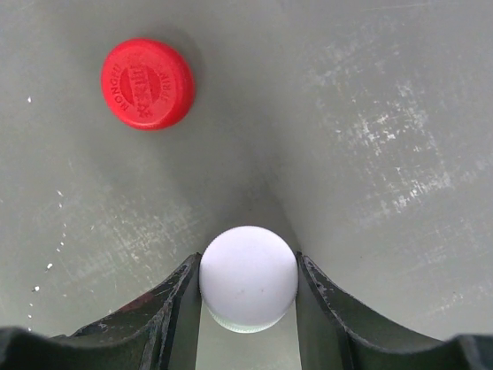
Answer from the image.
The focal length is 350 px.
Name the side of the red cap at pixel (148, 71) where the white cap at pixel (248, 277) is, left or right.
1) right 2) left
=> 1)
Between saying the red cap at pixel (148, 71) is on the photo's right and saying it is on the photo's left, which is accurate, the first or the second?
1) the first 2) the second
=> 2)
